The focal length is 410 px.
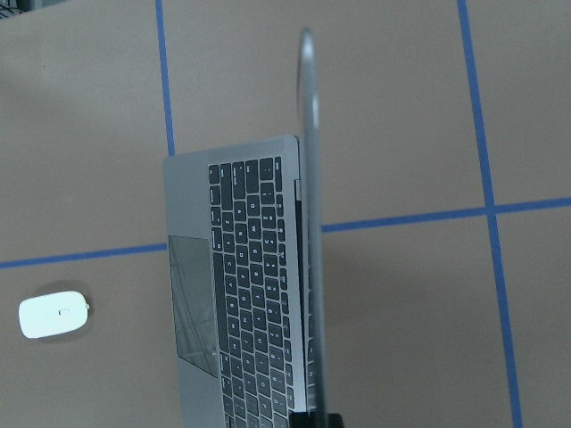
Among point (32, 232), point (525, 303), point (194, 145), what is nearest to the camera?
point (525, 303)

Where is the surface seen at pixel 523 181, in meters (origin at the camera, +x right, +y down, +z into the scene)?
(0.271, -0.039, 0.471)

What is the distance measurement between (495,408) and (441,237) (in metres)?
0.203

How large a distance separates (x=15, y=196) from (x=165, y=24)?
34.4 cm

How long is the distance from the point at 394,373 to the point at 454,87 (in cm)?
35.0

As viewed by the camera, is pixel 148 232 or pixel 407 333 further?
pixel 148 232

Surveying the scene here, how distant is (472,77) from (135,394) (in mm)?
602

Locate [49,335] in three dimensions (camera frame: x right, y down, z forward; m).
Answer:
(-0.346, 0.176, 0.605)

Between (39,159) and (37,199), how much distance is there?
61mm

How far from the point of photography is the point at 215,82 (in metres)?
0.567

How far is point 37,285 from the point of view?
23.97 inches

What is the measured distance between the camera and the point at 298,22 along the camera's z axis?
542mm

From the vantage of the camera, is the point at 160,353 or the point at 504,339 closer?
the point at 504,339

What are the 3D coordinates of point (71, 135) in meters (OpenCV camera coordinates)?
(-0.314, -0.117, 0.608)

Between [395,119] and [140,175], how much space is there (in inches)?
13.86

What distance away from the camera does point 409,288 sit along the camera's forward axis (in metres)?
0.497

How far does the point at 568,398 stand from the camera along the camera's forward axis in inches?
17.87

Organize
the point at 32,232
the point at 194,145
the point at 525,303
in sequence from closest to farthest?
1. the point at 525,303
2. the point at 194,145
3. the point at 32,232

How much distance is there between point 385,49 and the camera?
0.514 m

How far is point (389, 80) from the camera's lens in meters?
0.512

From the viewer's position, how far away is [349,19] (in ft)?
1.727

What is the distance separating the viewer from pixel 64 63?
62.1 centimetres
